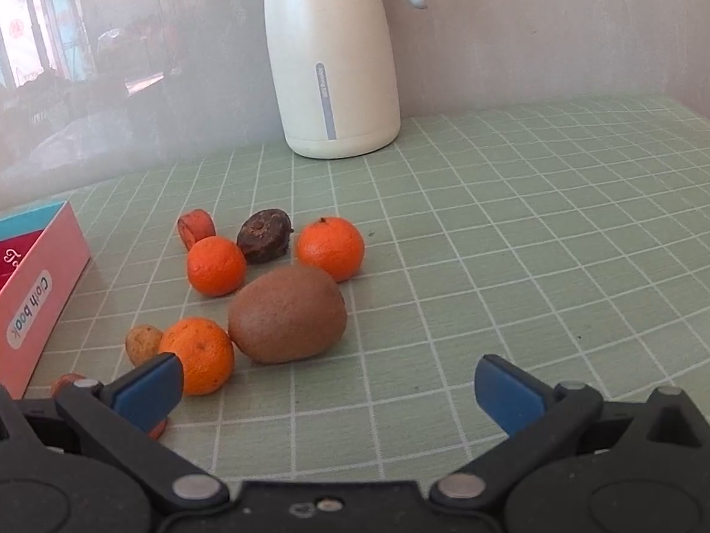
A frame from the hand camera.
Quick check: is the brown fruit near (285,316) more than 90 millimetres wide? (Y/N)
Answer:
N
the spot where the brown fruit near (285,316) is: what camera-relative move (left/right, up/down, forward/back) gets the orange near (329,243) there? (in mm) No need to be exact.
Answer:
20 millimetres left, 36 millimetres down, 54 millimetres back
